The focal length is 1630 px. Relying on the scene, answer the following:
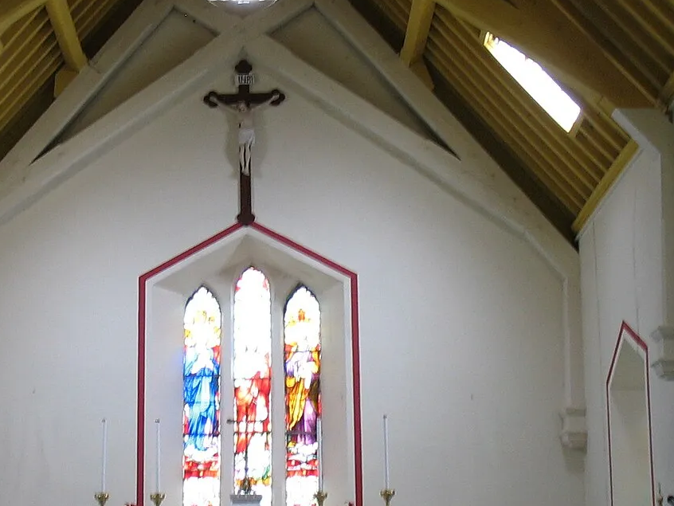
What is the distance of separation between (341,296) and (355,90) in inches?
60.4

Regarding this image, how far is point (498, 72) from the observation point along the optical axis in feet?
35.0

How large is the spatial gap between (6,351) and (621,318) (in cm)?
435

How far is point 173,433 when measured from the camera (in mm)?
11545

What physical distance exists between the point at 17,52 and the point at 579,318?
14.0 feet

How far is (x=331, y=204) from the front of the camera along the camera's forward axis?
39.0 feet

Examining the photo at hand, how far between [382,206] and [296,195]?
63 cm

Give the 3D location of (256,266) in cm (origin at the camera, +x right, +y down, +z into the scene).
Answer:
(-60, 10, 1213)

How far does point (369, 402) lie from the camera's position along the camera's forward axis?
11547mm

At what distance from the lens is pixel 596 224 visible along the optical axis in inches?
430

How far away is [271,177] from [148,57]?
4.22 ft

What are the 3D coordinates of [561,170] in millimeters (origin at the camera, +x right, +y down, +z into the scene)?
(1508, -555, 11078)

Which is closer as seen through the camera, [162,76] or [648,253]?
[648,253]

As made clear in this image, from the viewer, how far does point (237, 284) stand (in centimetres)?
1213

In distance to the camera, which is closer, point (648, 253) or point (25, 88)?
point (648, 253)

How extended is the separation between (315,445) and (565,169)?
2.66 m

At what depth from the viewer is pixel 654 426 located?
375 inches

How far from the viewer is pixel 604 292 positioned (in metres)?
10.8

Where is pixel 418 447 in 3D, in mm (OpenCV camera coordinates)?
(574, 1368, 11450)

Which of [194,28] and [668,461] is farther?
[194,28]

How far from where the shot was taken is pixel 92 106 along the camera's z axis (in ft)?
39.3
